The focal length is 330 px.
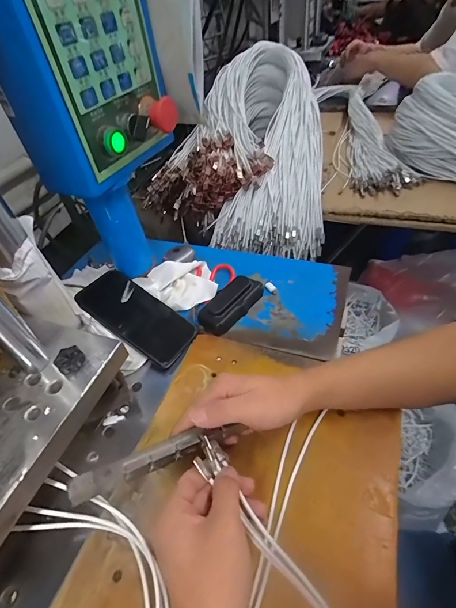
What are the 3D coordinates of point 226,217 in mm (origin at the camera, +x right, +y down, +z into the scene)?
(-3, -181, 683)

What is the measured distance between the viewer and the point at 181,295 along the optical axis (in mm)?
492

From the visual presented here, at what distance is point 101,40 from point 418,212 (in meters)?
0.588

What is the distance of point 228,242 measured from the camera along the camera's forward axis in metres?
0.682

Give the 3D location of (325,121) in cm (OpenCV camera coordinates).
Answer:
(31.3, -58.5, 104.4)

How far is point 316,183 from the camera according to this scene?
70.0cm

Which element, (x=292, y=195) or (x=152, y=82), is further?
(x=292, y=195)

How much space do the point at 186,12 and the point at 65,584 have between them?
576 millimetres

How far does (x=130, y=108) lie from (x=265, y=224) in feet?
1.069

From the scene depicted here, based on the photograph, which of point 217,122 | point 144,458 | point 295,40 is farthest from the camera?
point 295,40

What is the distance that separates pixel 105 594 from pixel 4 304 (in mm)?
256

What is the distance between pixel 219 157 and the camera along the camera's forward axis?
0.661 metres

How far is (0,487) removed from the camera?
0.751 feet

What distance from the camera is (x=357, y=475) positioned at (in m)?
0.317

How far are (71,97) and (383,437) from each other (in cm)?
46.3

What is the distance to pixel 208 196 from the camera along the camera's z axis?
2.366ft

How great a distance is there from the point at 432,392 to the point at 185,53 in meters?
0.468

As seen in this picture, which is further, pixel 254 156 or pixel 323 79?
pixel 323 79

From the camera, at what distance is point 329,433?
34.2 centimetres

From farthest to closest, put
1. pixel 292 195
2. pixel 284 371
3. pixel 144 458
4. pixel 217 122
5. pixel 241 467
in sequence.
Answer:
pixel 217 122
pixel 292 195
pixel 284 371
pixel 241 467
pixel 144 458

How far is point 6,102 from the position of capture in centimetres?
32.9

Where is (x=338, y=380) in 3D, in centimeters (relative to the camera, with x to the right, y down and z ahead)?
(11.2, 7.7, 33.0)
